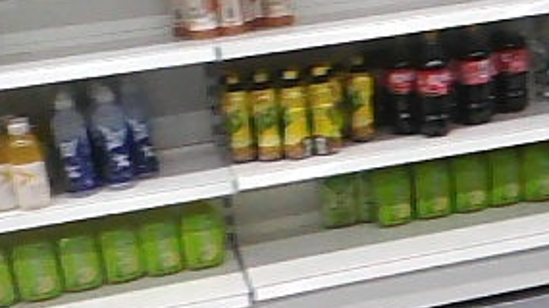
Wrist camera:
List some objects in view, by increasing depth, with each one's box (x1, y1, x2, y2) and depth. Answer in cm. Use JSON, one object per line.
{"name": "pale yellow bottle", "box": [4, 117, 52, 210], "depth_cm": 204.2}
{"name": "dark soda bottle", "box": [416, 33, 453, 137], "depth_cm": 222.9}
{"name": "dark soda bottle", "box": [455, 27, 495, 125], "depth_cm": 227.9}
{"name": "dark soda bottle", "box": [491, 29, 530, 114], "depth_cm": 228.9}

